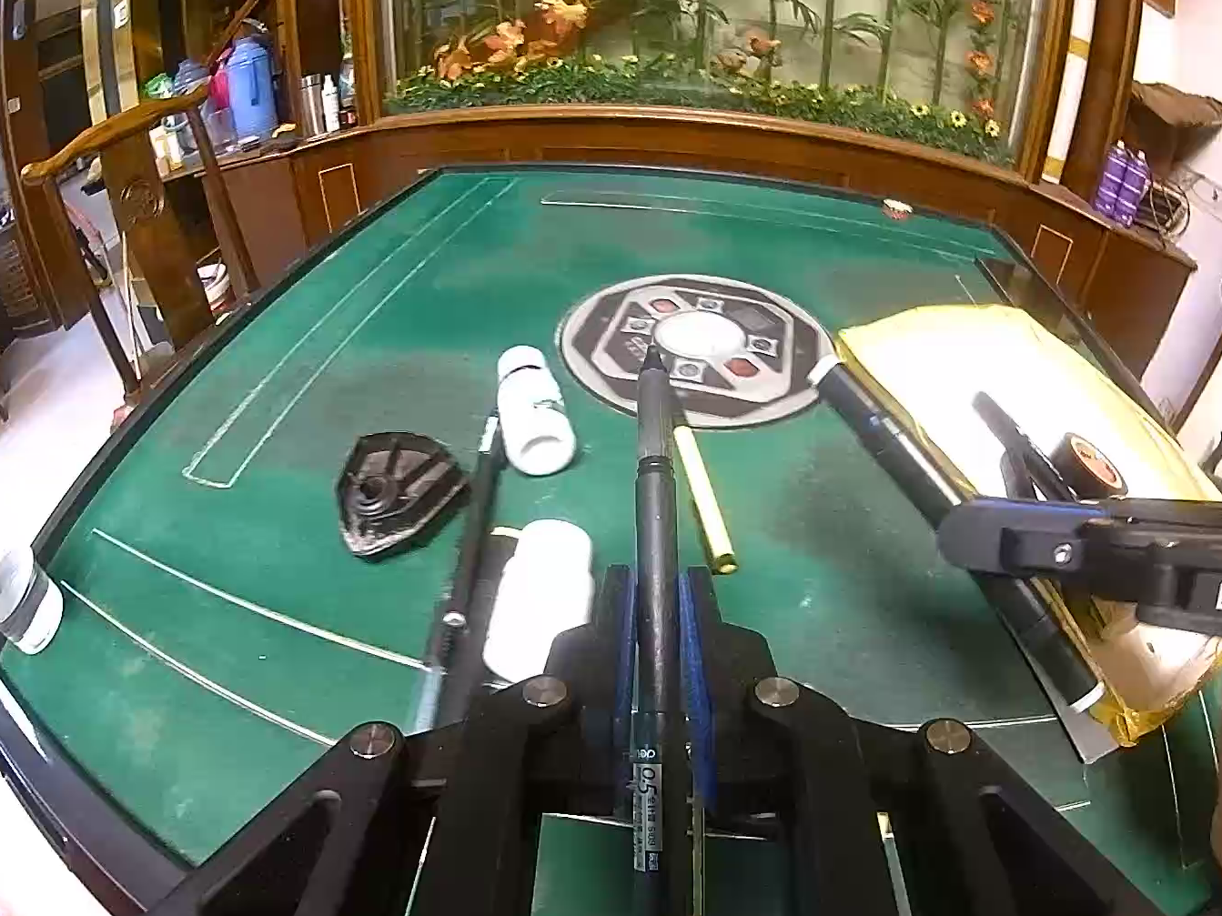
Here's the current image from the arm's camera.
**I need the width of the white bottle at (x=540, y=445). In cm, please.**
About 3.2 centimeters.

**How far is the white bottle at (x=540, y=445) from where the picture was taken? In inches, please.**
About 10.4 inches.

